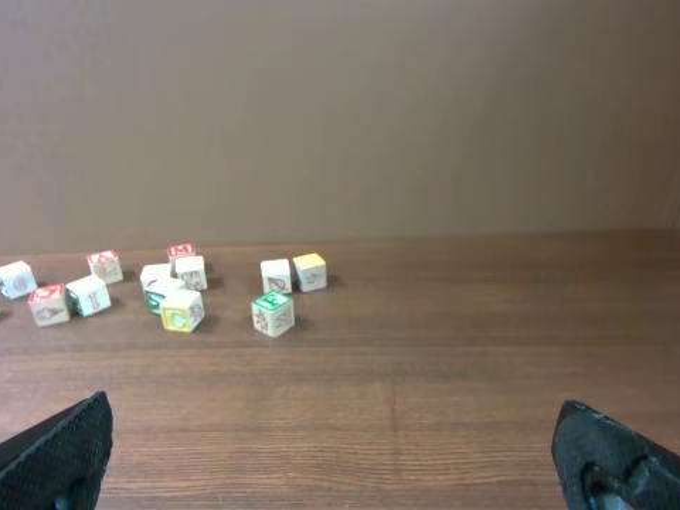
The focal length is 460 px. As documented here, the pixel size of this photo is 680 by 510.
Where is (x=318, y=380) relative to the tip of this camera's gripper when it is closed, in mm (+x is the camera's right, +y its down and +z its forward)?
(-17, 70, 289)

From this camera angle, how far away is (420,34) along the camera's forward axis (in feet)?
1.75

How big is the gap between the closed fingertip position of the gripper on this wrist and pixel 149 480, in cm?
26.2

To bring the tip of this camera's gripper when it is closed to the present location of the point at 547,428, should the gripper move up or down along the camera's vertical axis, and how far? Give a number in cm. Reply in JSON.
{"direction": "down", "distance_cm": 9.1}

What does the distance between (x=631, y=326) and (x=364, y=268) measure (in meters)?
0.28

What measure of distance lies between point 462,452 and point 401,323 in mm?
158

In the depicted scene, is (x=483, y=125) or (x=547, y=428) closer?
(x=547, y=428)

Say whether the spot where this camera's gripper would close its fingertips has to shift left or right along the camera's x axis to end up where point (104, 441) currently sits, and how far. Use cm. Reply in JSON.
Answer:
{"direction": "left", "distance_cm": 4.6}

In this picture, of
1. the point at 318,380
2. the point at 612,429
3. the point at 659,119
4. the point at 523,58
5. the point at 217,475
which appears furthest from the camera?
the point at 659,119

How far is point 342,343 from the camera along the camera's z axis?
0.43 metres

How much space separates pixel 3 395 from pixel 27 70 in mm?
380

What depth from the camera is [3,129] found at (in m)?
0.56

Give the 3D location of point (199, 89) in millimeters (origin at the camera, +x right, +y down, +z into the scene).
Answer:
(-169, -199, 547)

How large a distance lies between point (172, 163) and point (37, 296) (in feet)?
0.73

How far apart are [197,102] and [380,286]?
0.31 m

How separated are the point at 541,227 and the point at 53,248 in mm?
683

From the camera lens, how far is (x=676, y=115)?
589mm

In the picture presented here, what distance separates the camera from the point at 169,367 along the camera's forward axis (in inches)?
15.75

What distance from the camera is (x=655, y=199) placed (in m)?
0.64

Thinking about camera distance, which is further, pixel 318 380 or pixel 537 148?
pixel 537 148

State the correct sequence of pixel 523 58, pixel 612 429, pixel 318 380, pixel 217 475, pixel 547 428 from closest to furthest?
pixel 612 429, pixel 217 475, pixel 547 428, pixel 318 380, pixel 523 58

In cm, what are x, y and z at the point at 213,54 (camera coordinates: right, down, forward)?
(-14.8, -23.4, 53.2)

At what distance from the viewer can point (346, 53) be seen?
53.8 centimetres

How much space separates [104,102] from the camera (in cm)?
54.8

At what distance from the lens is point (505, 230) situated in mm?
649

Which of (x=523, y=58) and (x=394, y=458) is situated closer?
(x=394, y=458)

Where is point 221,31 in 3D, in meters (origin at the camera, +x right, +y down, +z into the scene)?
(-0.136, -0.256, 0.522)
